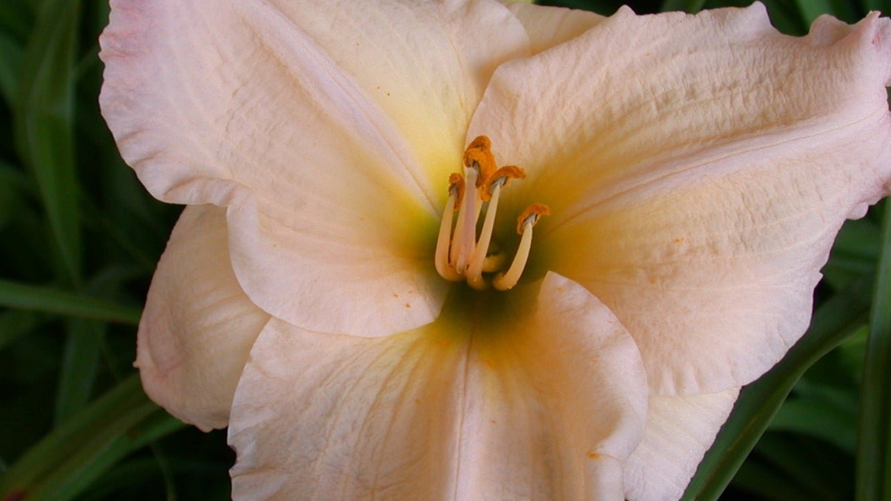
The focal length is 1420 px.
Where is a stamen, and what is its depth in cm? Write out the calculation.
Location: (484, 236)
Opposite edges: (472, 288), (499, 178)
Size in the image = sqrt((499 - 472)**2 + (288 - 178)**2) = 113 px
Actual size ~ 1.9 cm
Depth = focal length * actual size / size in the image = 1420 * 1.9 / 113 = 23.9 cm
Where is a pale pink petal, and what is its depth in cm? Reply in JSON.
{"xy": [704, 172], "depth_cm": 22.8}
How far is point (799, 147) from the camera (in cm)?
22.6
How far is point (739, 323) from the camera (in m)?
0.222
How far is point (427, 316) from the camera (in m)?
0.237
